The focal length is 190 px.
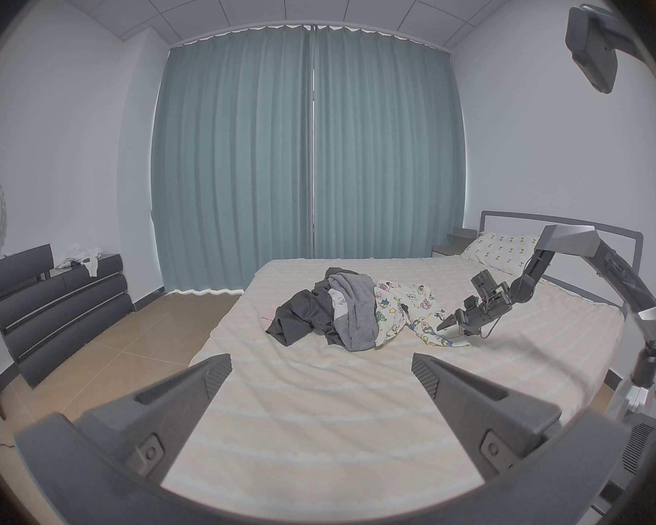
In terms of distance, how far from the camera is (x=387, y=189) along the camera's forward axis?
168.9 centimetres

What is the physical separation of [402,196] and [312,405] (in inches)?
72.39

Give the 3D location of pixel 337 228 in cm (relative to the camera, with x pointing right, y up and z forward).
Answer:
(8.5, 30.5, 172.9)

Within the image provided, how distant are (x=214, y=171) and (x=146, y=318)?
1.44 metres

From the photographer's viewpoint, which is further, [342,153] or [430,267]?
[342,153]

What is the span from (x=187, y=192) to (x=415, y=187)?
220.4cm

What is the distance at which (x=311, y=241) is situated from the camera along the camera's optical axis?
171.8 centimetres

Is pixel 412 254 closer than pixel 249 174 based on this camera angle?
No

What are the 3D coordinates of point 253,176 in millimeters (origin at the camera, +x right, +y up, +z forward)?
(-657, 767, 1545)

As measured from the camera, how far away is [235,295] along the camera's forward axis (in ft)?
5.78

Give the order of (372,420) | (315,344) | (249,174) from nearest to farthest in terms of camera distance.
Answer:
(372,420) → (315,344) → (249,174)

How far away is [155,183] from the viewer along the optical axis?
1.40m

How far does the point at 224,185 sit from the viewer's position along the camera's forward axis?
1.53 m

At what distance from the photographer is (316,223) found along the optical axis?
169.6 cm

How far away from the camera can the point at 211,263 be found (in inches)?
66.92

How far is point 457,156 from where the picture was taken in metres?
1.69

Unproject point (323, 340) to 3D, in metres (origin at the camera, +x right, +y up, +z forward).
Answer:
(-0.011, -0.220, 0.522)

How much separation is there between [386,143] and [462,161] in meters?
0.93

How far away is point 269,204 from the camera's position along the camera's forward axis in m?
1.61

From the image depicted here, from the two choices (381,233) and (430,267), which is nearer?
(430,267)

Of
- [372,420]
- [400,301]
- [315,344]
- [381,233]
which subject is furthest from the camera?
[381,233]

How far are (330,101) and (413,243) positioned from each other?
1.58 meters

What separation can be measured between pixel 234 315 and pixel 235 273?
1.26m
